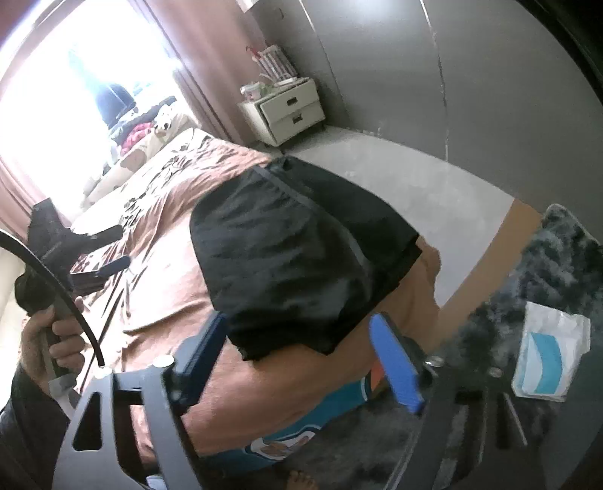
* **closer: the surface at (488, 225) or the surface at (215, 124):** surface at (488, 225)
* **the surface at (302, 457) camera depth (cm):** 44.9
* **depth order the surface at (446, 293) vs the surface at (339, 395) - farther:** surface at (446, 293)
